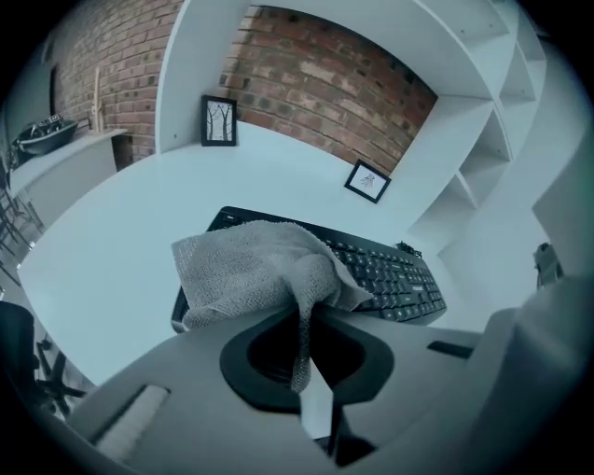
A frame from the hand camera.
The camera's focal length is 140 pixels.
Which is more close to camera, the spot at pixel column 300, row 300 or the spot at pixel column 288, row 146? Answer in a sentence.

The nearer one is the spot at pixel column 300, row 300.

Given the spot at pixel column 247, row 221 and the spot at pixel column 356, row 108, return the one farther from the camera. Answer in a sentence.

The spot at pixel column 356, row 108 is further.

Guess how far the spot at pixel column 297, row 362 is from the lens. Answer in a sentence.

The spot at pixel column 297, row 362 sits about 9 centimeters away.

